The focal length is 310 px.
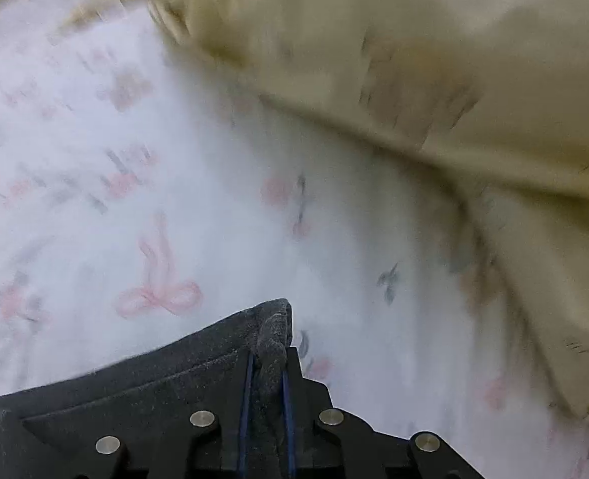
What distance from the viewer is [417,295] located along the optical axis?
0.490 ft

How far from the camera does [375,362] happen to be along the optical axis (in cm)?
13.2

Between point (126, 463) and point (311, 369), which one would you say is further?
point (311, 369)

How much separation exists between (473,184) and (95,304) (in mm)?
222

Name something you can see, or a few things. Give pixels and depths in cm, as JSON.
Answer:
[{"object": "jeans", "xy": [275, 332], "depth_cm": 12.0}]

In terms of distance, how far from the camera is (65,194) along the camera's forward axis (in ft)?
0.511

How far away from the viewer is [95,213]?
15.2 cm

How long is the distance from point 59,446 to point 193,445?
98 mm

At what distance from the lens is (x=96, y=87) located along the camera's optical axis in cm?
20.4

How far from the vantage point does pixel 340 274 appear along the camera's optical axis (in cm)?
15.0

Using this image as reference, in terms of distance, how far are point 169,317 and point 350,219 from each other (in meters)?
0.104

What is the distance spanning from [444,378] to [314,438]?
0.096 metres

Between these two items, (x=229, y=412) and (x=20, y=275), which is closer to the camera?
(x=229, y=412)

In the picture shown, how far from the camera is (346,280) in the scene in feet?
0.489

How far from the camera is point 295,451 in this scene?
0.203ft

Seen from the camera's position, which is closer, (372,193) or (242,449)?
(242,449)

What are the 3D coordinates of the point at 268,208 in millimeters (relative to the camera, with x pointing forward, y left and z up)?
(163, 14, 17)

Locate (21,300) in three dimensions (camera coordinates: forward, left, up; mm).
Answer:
(123, 154, -29)
